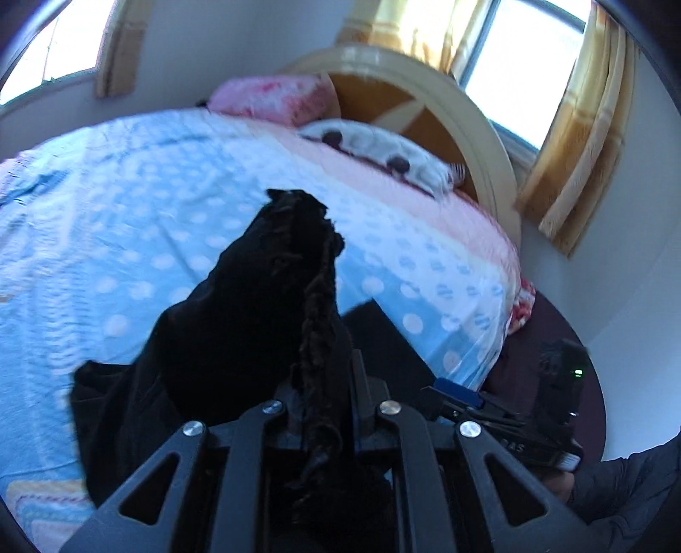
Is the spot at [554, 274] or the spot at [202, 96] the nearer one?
The spot at [554, 274]

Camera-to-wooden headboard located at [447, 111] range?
83.6 cm

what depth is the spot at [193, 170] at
46.8 cm

